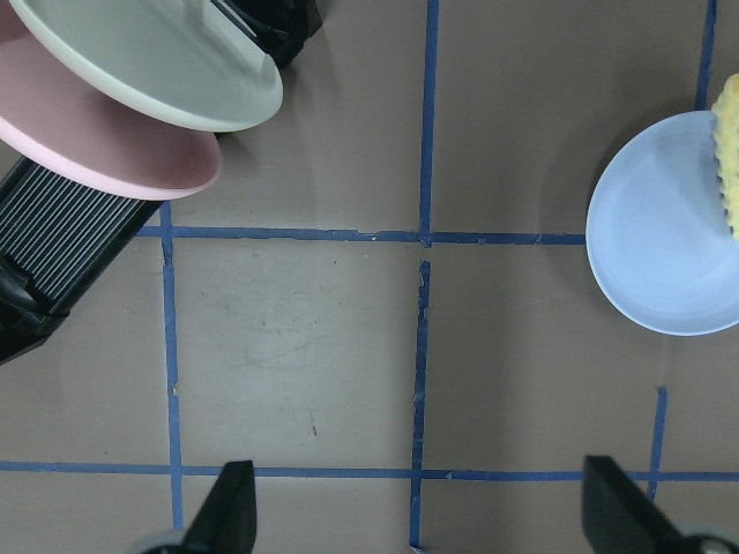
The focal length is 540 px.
Operator: how far is point column 626, row 529 from point column 308, row 418 in real life
Roughly is fine. Say it as you would aloud.
Robot: Four hundred thirty-four millimetres.
Operator: Point column 308, row 418 and point column 626, row 529: which one is nearer to the camera?
Robot: Point column 626, row 529.
Operator: What distance separates point column 456, row 528 from the camera? Roughly is fine. Say it as you would aloud.
Robot: Five hundred fifty-one millimetres.
Operator: Would you say point column 445, row 208 sits under 1000 millimetres away from the camera?
Robot: Yes.
Operator: How far does the camera sit from point column 140, row 523? Roughly is fine. Say it as you would aloud.
Robot: Five hundred forty-seven millimetres.
